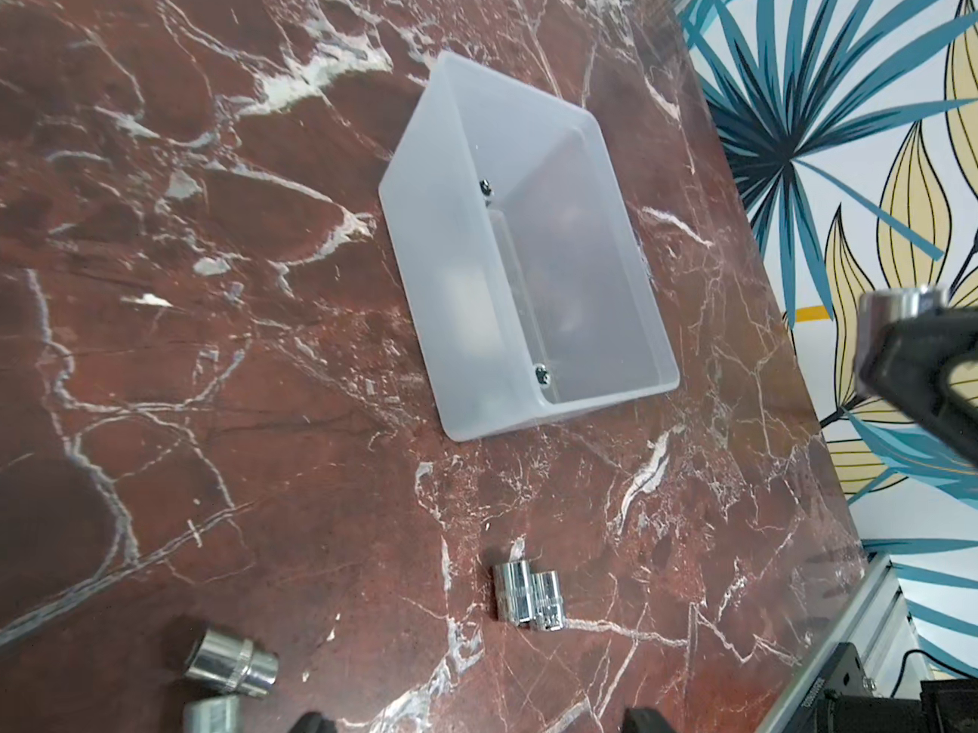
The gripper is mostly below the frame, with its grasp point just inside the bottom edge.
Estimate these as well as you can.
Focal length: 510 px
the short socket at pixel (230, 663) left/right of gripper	left
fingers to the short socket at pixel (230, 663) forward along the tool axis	5 centimeters
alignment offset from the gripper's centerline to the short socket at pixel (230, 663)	left: 8 centimeters, then down: 4 centimeters
